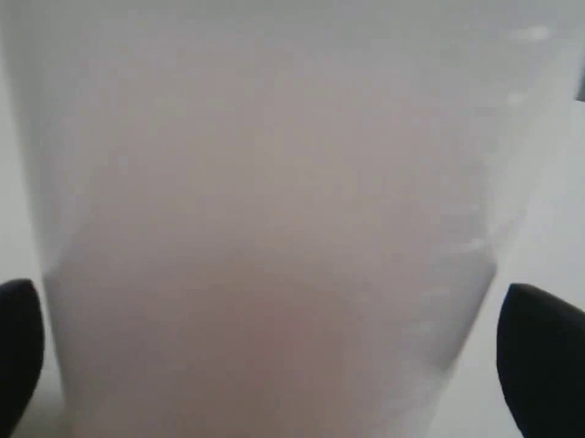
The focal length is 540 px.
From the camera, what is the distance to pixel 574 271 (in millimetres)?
229

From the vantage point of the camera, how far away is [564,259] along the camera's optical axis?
0.773 ft

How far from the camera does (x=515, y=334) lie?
0.106 metres

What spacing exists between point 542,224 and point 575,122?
13.1cm

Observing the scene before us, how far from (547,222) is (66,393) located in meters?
0.212

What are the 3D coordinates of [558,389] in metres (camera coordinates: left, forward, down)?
(-0.044, 0.094, 0.028)

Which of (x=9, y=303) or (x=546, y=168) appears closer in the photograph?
(x=9, y=303)

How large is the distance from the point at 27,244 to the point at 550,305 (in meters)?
0.185

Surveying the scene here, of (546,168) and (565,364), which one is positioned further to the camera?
(546,168)

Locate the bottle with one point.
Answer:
(264,201)

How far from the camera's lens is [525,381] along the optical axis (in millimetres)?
101

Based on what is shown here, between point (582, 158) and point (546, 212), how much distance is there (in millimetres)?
70

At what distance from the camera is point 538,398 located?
0.098m

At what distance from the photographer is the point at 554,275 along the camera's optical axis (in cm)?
22.6

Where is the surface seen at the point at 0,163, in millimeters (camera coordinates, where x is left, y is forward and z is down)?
(133, 244, -25)

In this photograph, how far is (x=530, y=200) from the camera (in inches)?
10.60

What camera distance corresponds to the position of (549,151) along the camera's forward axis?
310 millimetres
